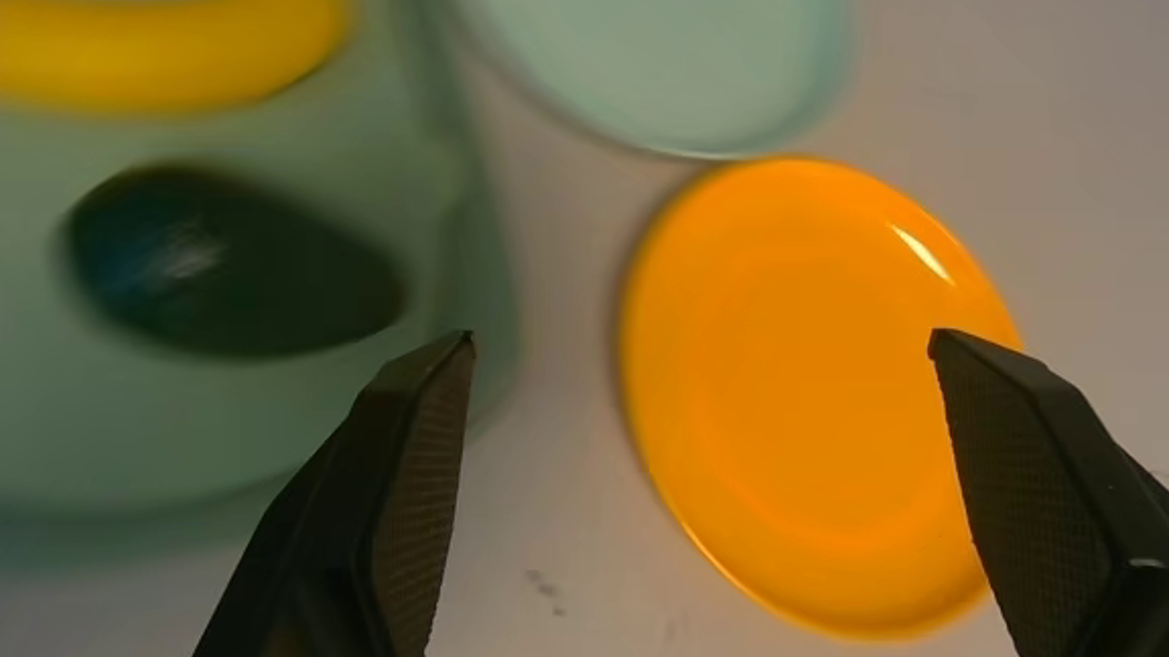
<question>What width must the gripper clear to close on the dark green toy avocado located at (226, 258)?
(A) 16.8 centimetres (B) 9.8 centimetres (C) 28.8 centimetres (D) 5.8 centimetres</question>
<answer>D</answer>
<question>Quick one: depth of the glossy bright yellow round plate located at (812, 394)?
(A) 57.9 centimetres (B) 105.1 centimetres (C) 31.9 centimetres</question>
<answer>C</answer>
